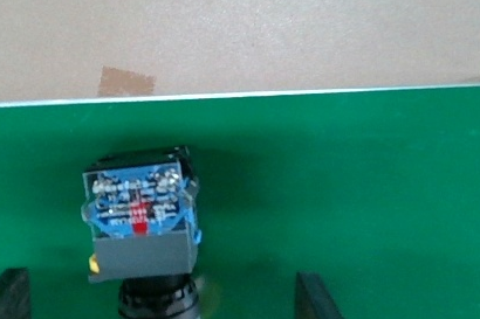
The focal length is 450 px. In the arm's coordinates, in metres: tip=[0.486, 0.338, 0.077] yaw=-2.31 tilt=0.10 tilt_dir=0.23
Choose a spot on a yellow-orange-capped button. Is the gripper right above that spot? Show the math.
Yellow-orange-capped button: pixel (143, 229)
Spot straight below the gripper: (166, 283)
Error right in the image ≈ -0.005 m
Error up in the image ≈ 0.025 m
Image right, in the arm's axes = (cos(yaw), sin(yaw)) = (cos(-2.31), sin(-2.31)) = (-0.674, -0.739)
Image up, in the arm's axes = (-sin(yaw), cos(yaw)) = (0.739, -0.674)
Move = error right × image right + error up × image up = -0.005 × (-0.674, -0.739) + 0.025 × (0.739, -0.674) = (0.022, -0.013) m
Goal = tip + move = (0.486, 0.338) + (0.022, -0.013) = (0.508, 0.325) m
Length of the move = √(0.022² + (-0.013)²) = 0.026 m
Lined up (within 0.02 m)? 0.026 ≥ 0.02, so no
